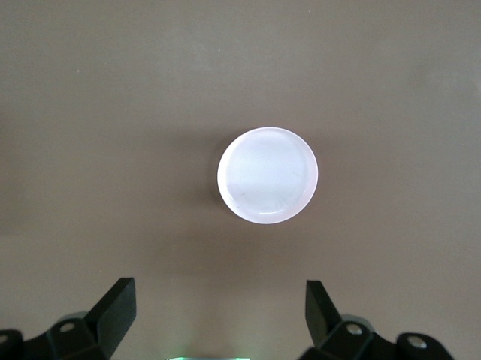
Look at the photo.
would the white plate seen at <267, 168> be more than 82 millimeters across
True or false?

true

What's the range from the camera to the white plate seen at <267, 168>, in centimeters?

54.7 centimeters

